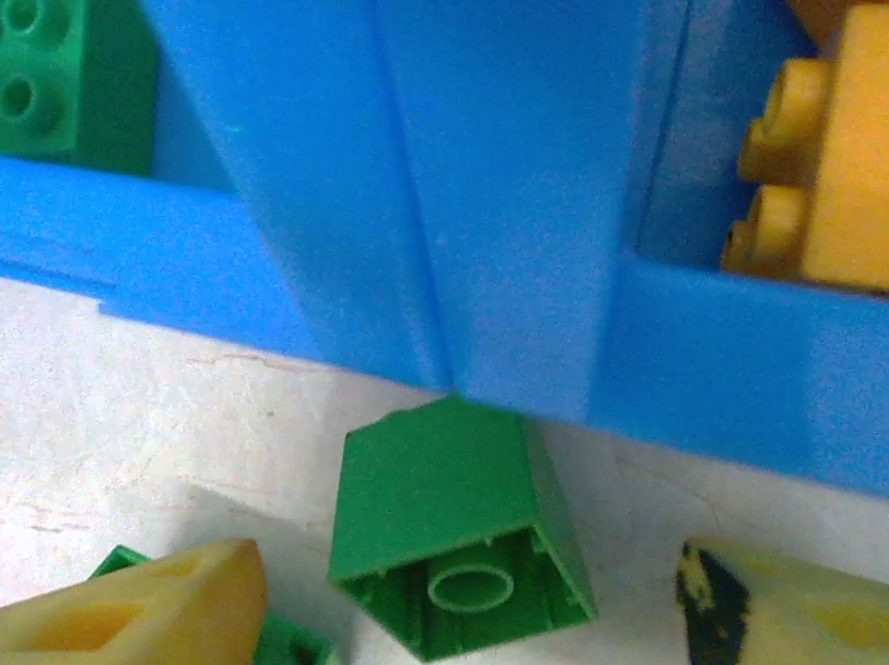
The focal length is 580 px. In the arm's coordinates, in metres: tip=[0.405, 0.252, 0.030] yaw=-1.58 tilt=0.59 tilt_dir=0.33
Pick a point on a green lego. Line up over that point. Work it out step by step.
Green lego: at (460, 533)
Going straight down, the gripper lands at: (469, 567)
Offset right in the image: about 0.003 m
Offset up in the image: about 0.010 m
Image right, in the arm's axes = (cos(yaw), sin(yaw)) = (cos(-1.58), sin(-1.58)) = (-0.009, -1.000)
Image up, in the arm's axes = (-sin(yaw), cos(yaw)) = (1.000, -0.009)
Move = offset right * image right + offset up * image up = 0.003 * (-0.009, -1.000) + 0.010 * (1.000, -0.009) = (0.010, -0.003) m
Target = tip + move = (0.405, 0.252) + (0.010, -0.003) = (0.415, 0.249) m
Length of the move = sqrt(0.010^2 + (-0.003)^2) = 0.010 m
Lined up before moving (within 0.02 m)? 0.010 < 0.02, so yes
